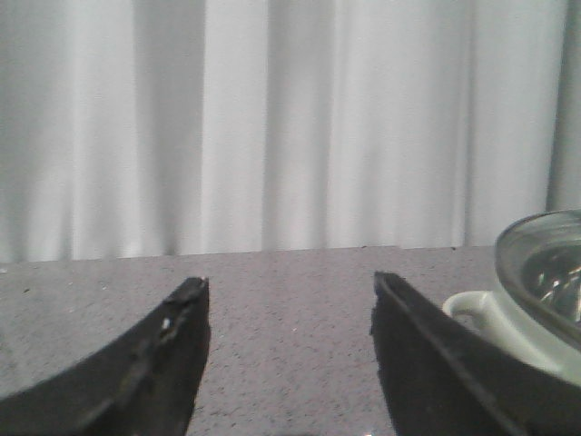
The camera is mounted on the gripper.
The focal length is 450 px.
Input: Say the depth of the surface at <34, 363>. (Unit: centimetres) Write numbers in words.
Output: forty-two centimetres
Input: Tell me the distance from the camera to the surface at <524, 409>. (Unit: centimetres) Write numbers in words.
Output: six centimetres
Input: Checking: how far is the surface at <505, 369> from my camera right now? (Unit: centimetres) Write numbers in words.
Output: seven centimetres
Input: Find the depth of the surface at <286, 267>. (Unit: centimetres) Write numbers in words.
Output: sixty-one centimetres
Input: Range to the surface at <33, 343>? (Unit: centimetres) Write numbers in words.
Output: forty-five centimetres
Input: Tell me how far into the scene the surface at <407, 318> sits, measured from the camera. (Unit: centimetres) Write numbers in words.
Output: nine centimetres
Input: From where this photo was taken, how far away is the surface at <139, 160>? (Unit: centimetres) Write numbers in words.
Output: sixty-two centimetres
